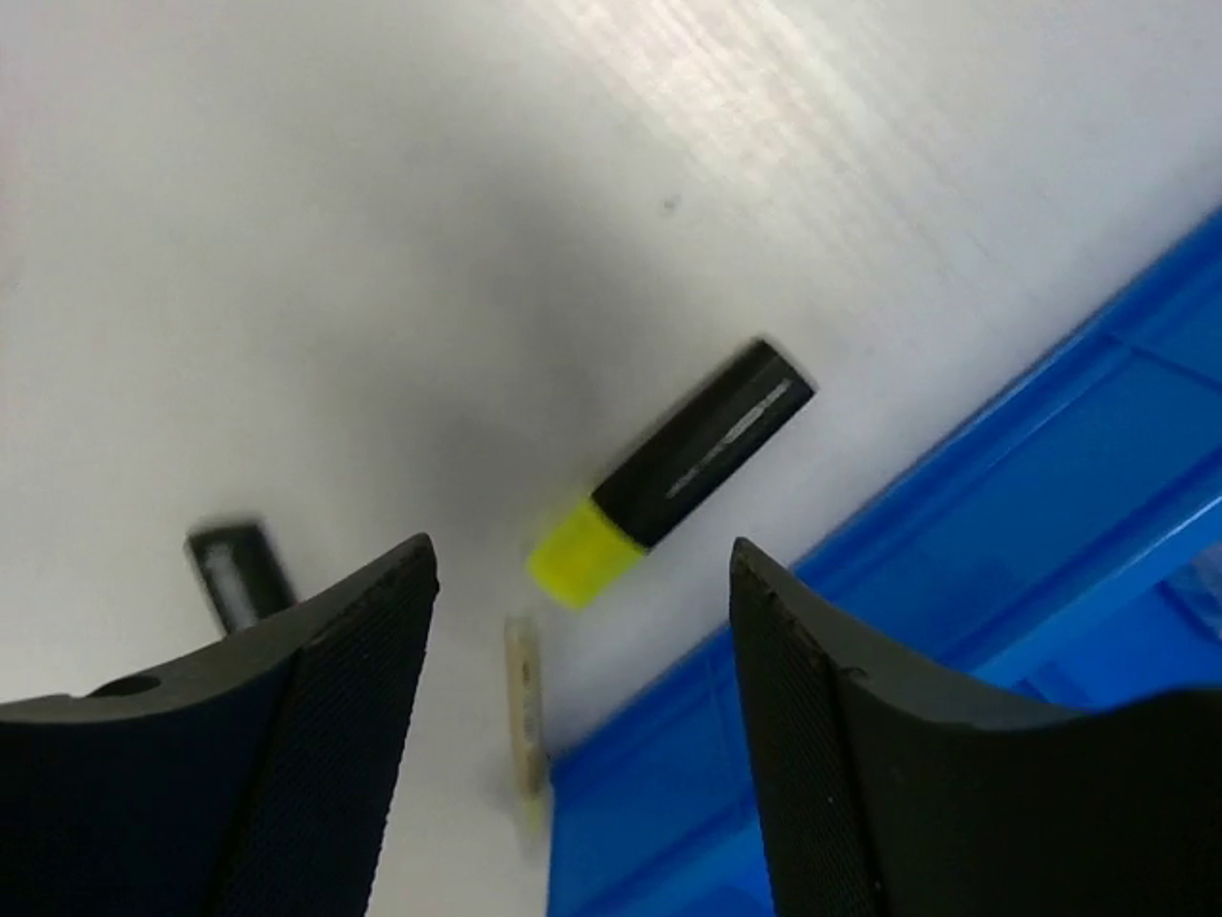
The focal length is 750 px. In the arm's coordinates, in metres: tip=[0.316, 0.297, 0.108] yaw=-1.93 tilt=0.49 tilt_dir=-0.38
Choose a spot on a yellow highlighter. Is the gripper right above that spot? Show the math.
Yellow highlighter: pixel (669, 472)
Where the gripper would land: (588, 409)
Gap right in the image: about 0.025 m
Gap up in the image: about -0.015 m
Image right, in the arm's axes = (cos(yaw), sin(yaw)) = (cos(-1.93), sin(-1.93)) = (-0.352, -0.936)
Image up, in the arm's axes = (-sin(yaw), cos(yaw)) = (0.936, -0.352)
Move = gap right * image right + gap up * image up = 0.025 * (-0.352, -0.936) + (-0.015) * (0.936, -0.352) = (-0.023, -0.018) m
Goal = tip + move = (0.316, 0.297) + (-0.023, -0.018) = (0.293, 0.279) m
Distance to move = sqrt((-0.023)^2 + (-0.018)^2) = 0.029 m
Lined up (within 0.02 m)? 0.029 >= 0.02, so no
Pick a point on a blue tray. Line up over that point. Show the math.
Blue tray: pixel (993, 631)
Where the gripper would land: (588, 409)
Gap right in the image: about 0.099 m
Gap up in the image: about -0.029 m
Image right, in the arm's axes = (cos(yaw), sin(yaw)) = (cos(-1.93), sin(-1.93)) = (-0.352, -0.936)
Image up, in the arm's axes = (-sin(yaw), cos(yaw)) = (0.936, -0.352)
Move = gap right * image right + gap up * image up = 0.099 * (-0.352, -0.936) + (-0.029) * (0.936, -0.352) = (-0.062, -0.082) m
Goal = tip + move = (0.316, 0.297) + (-0.062, -0.082) = (0.254, 0.215) m
Distance to move = sqrt((-0.062)^2 + (-0.082)^2) = 0.103 m
Lined up already (within 0.02 m)? 0.103 >= 0.02, so no
